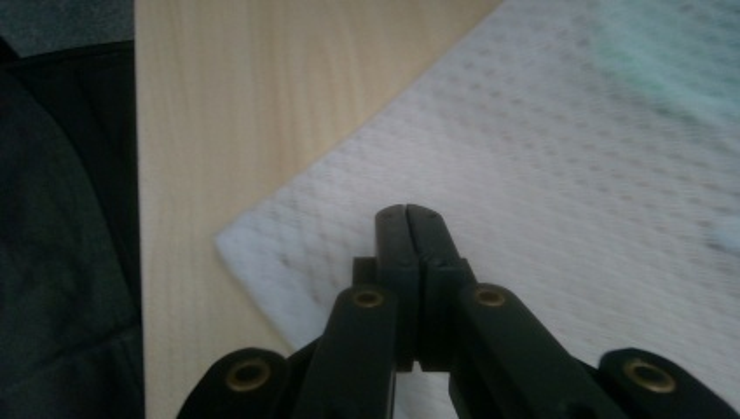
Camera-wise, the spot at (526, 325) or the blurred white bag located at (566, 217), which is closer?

spot at (526, 325)

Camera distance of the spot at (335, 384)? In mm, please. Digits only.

51

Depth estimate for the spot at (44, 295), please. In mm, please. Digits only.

163

